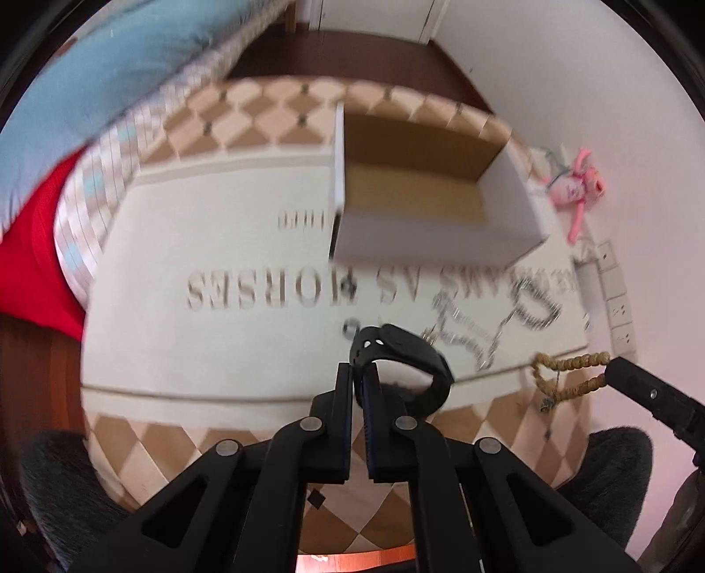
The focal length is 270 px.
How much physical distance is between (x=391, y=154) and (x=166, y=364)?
0.945 feet

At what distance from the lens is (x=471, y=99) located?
1.138 m

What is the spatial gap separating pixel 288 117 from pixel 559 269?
39.6 centimetres

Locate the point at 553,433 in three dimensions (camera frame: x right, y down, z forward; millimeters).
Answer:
(221, 149, 213)

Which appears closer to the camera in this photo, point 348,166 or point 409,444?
point 409,444

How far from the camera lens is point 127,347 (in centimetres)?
17.3

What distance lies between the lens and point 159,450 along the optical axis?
0.154 meters

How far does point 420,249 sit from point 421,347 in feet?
0.332

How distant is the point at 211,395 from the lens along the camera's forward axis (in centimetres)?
17.9

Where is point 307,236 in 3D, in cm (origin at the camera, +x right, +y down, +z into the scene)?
(-4.1, -5.5, 23.0)

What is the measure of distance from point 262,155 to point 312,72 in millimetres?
1256

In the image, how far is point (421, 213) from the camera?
25.5 cm

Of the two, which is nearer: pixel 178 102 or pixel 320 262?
pixel 320 262

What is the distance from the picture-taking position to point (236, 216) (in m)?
0.225

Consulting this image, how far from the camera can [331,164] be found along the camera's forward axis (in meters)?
0.258

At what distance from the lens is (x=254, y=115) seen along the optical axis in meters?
0.268

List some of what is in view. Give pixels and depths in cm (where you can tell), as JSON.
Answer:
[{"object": "counter", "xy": [220, 353], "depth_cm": 19.0}, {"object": "open cardboard box", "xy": [423, 229], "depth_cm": 18.0}, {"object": "black watch band", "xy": [410, 353]}]

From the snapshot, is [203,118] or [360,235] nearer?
[360,235]
